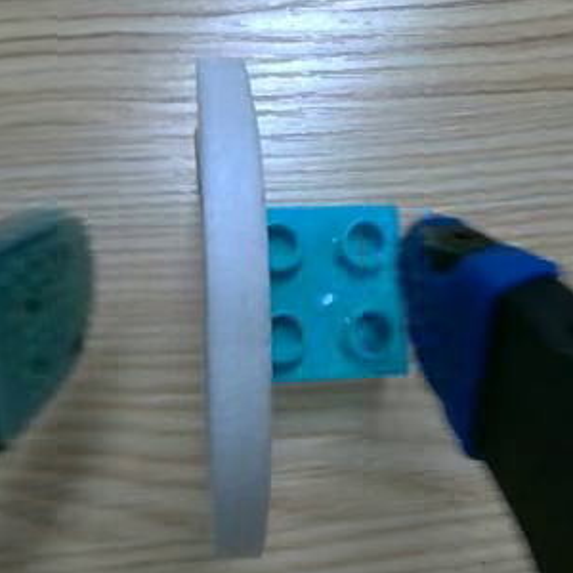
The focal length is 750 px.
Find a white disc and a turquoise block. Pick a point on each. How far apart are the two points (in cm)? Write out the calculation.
White disc: pixel (228, 138), depth ≈ 9.0 cm
Turquoise block: pixel (337, 306), depth ≈ 13.9 cm
Gap across the image ≈ 3.0 cm
Depth gap = 13.9 - 9.0 = 4.9 cm
Total distance = sqrt(gap across the image^2 + depth gap^2) = sqrt(3.0^2 + 4.9^2) = 5.7 cm
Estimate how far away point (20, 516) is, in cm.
14.8
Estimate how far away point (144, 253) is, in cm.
15.9
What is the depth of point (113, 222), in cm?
16.0
